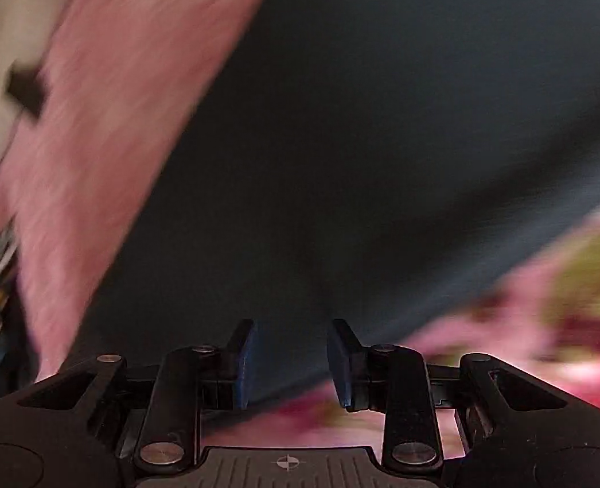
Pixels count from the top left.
**Report the depth value at pixel <0, 250>. Round it.**
About 0.67 metres from the camera.

**Need to know if pixel <51, 334> is further from the camera than pixel <345, 364>.**
yes

**Please report the distance between the lens and pixel <331, 438>. Round it.**
Pixel <331, 438> sits about 0.22 metres away.

**what depth is pixel <510, 330> at
Round it.**
Estimated at 0.17 metres.

**Less than 0.11 metres between the lens and pixel <430, 419>?**
yes

